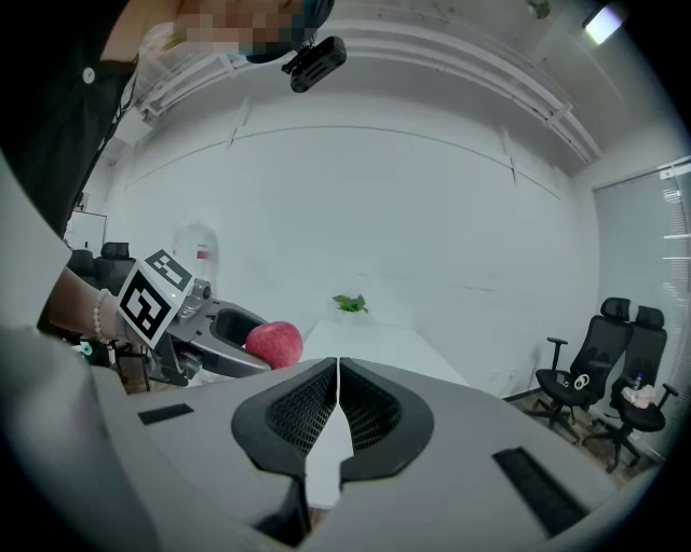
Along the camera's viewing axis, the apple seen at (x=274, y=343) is 0.19 meters out.
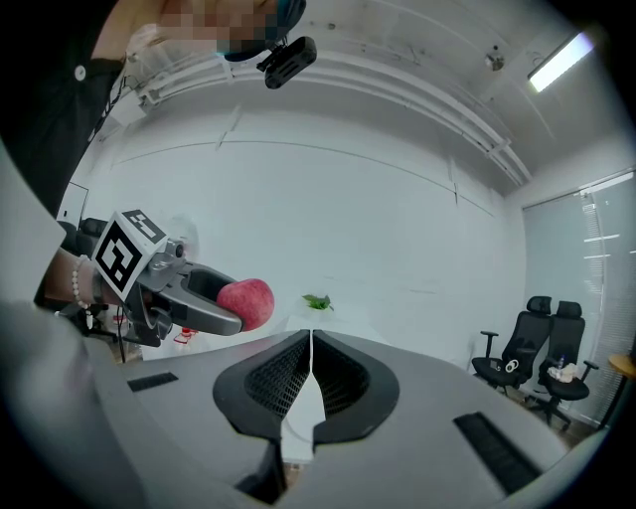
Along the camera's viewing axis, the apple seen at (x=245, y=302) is 0.17 meters out.
